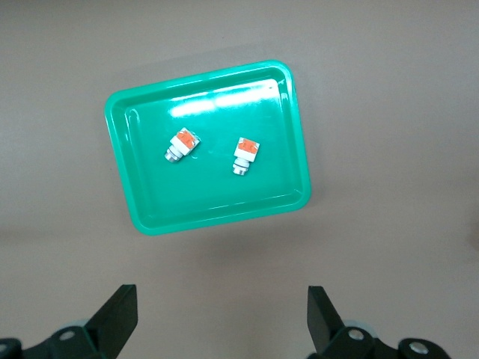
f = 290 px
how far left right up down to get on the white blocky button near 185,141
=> 87 mm to the left, then 103 mm up
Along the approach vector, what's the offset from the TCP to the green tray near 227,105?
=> 374 mm
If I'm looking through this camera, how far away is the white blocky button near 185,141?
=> 496 mm
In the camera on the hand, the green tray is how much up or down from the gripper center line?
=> 170 mm up
